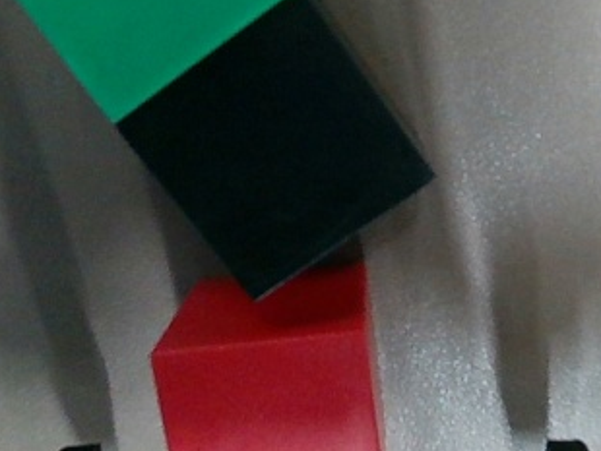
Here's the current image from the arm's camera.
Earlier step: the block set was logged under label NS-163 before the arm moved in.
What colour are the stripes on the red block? The red block has no stripes; it is plain red.
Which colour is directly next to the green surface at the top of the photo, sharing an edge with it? Black
How far off is the red cube near (268, 403) from whoever took this picture (cm)? Reply in plain English. Looking through the camera, the red cube near (268, 403) is about 12.0cm away.
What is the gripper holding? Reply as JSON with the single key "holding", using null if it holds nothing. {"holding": null}
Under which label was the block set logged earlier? NS-163
Tell me which of point (338, 126) and point (41, 134) sits nearer to the lens. Reply in plain English. The nearer to the camera, of point (338, 126) and point (41, 134), is point (338, 126).
What distance separates the black cube near (276, 151) from the camera (cm)? Reply in plain English. In this image, the depth of the black cube near (276, 151) is roughly 10.9cm.
